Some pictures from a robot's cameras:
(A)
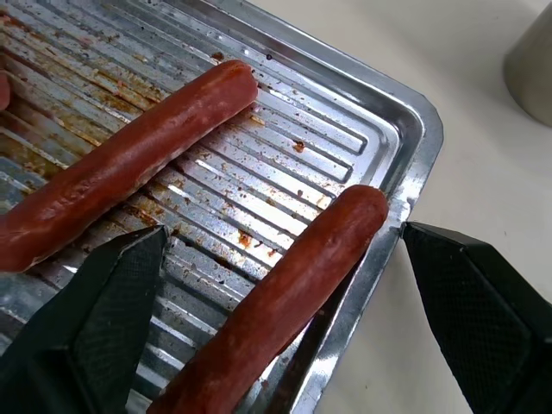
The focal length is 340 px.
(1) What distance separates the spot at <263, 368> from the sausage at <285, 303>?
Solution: Somewhere around 0.017 meters.
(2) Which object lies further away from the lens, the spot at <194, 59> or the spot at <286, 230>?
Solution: The spot at <194, 59>, it's more distant.
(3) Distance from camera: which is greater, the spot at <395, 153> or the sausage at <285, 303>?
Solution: I'd go with the spot at <395, 153>.
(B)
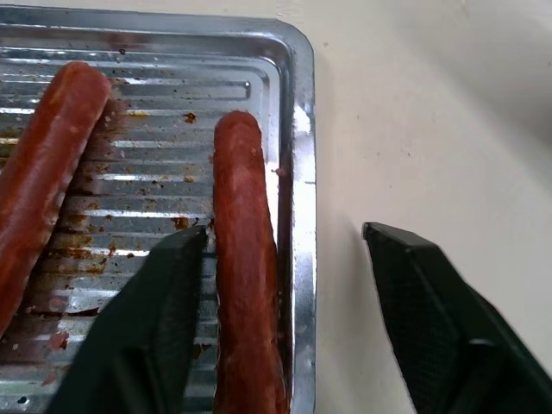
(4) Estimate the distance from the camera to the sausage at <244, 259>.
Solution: Close to 0.089 meters.
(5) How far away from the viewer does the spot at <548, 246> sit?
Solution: Roughly 0.121 meters from the viewpoint.
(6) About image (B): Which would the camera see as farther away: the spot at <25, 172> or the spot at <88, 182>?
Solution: The spot at <88, 182>, by depth.
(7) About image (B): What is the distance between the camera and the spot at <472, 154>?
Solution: 0.134 meters.
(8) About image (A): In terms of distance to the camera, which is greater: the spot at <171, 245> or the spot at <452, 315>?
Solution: Looks like the spot at <171, 245>.
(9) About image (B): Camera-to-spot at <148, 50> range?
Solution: Depth: 0.138 meters.
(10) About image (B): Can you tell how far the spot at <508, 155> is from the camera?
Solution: 0.134 meters.
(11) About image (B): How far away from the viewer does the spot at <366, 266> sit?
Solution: I'd estimate 0.112 meters.
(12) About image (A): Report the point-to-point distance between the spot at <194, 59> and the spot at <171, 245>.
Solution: Somewhere around 0.073 meters.
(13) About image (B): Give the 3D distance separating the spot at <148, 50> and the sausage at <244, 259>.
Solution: I'd say 0.101 meters.
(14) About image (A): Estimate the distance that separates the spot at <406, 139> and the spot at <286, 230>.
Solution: I'd say 0.055 meters.
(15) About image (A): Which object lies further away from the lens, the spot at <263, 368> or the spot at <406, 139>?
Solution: The more distant is the spot at <406, 139>.
